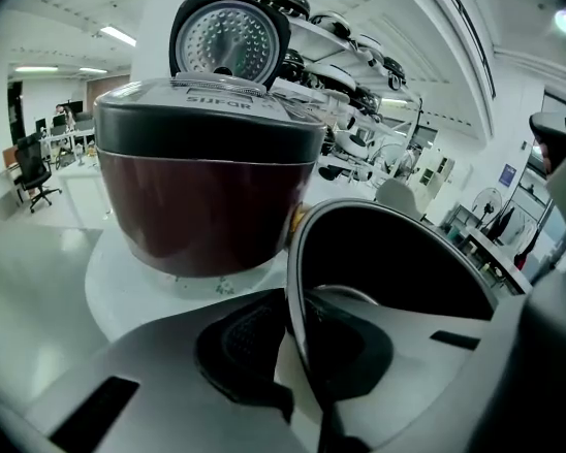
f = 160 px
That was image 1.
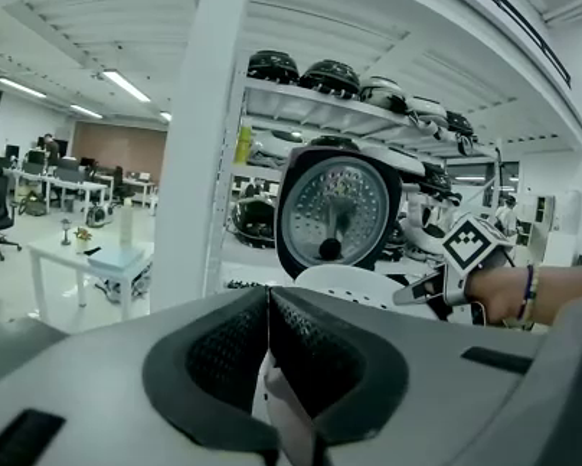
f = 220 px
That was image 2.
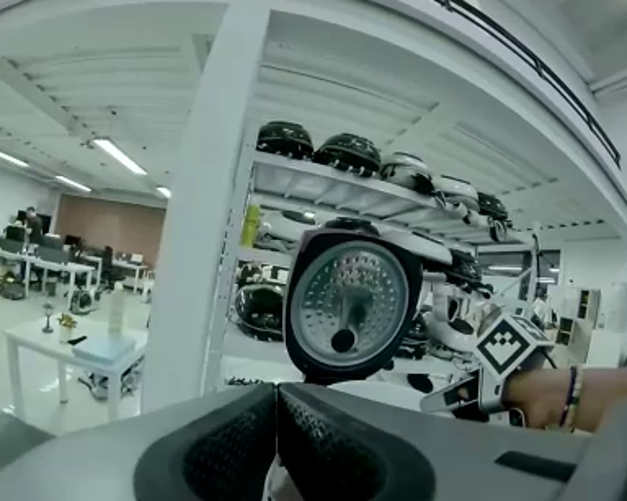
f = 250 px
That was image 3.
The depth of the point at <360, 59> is 4.3 ft.
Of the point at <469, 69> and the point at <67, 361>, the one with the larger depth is the point at <469, 69>.
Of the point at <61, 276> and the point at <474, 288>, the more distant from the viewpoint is the point at <61, 276>.
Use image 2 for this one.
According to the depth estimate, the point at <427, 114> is 3.6 ft from the camera.
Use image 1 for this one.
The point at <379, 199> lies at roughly 4.3 ft from the camera.
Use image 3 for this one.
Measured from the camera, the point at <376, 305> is 1.5 ft away.
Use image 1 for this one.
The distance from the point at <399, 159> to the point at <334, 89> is 3.6 ft.
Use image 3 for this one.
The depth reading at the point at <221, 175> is 2.9 ft.
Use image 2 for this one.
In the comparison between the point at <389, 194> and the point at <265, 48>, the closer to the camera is the point at <389, 194>.
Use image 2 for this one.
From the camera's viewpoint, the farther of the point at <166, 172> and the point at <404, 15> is the point at <404, 15>.
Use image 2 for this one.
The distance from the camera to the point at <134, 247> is 4.4 ft.
